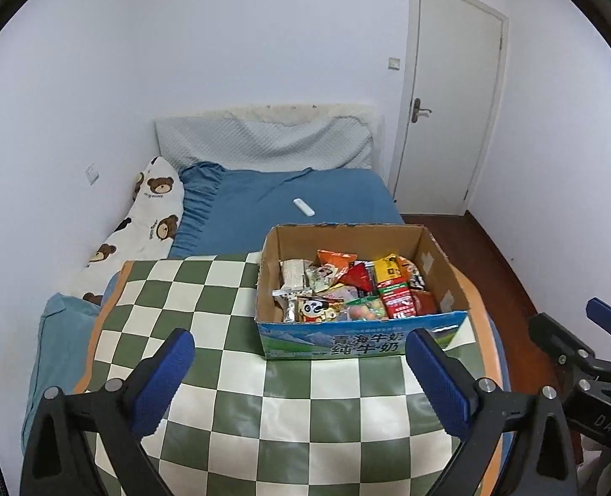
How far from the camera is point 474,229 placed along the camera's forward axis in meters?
2.039

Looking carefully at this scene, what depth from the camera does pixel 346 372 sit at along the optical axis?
0.388 meters

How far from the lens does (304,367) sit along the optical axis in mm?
399

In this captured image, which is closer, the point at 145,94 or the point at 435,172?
the point at 145,94

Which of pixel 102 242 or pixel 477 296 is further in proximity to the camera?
pixel 102 242

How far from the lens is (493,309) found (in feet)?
4.565

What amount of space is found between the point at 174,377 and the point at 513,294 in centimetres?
217.9

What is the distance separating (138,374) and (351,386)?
374 mm

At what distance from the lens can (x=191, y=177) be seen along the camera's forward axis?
5.158 ft

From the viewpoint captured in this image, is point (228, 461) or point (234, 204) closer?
point (228, 461)

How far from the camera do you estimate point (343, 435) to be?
1.034 ft

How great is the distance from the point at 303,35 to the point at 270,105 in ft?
1.759

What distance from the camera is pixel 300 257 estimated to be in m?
0.577

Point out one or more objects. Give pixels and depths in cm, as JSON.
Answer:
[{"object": "white remote", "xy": [303, 207], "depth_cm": 138.6}, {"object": "bear-print pillow", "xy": [144, 217], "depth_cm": 116.5}, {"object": "panda-printed pack", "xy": [313, 308], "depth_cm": 40.1}, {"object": "green-and-cream checkered tablecloth", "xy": [221, 389], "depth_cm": 36.3}]

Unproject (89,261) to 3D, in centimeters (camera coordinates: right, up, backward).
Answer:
(-100.9, -5.7, -89.6)

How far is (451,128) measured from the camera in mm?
1633

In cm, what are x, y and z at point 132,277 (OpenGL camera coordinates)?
(-43.6, -7.2, -54.6)

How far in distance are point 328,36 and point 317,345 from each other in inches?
67.46
